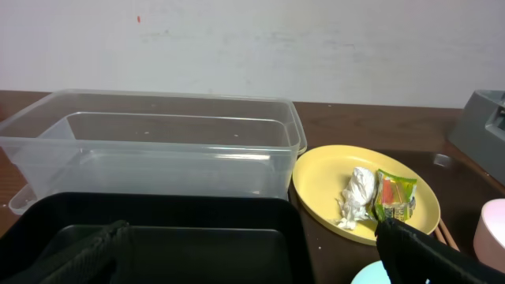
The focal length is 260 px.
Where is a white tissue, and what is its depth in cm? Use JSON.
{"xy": [358, 192], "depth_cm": 32.0}
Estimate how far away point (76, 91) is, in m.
0.351
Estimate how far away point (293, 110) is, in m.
0.314
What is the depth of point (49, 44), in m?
0.521
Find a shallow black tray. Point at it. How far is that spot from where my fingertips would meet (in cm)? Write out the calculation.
Where the fingertips would meet: pixel (251, 233), depth ≈ 9.5 cm
Shallow black tray: pixel (213, 240), depth ≈ 27.7 cm
Forward = object depth - fingertip depth = 27.7 - 9.5 = 18.2 cm
Right of the fingertips ≈ -4.3 cm
Down from the fingertips ≈ 7.2 cm
Total distance = √(forward² + right² + down²) = √(18.2² + (-4.3)² + 7.2²) = 20.0 cm
